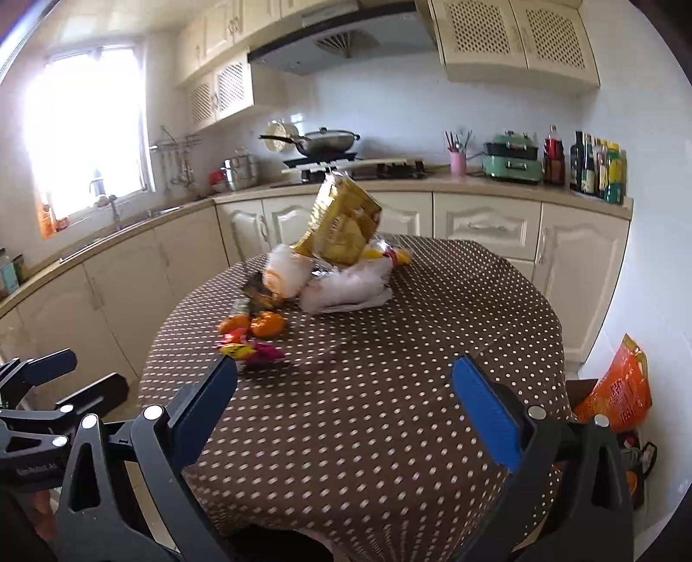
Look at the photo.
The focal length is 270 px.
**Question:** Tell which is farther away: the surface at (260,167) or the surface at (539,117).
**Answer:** surface at (260,167)

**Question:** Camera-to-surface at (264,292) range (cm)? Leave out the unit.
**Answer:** 37.3

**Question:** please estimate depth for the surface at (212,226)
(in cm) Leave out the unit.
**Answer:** 143.6

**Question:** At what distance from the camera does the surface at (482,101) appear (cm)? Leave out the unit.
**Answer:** 102.6

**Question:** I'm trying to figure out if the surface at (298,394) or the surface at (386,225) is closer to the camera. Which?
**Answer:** surface at (298,394)

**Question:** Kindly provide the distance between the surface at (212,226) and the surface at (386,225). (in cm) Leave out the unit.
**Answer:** 104.2

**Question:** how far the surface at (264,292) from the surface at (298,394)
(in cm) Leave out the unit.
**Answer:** 19.3

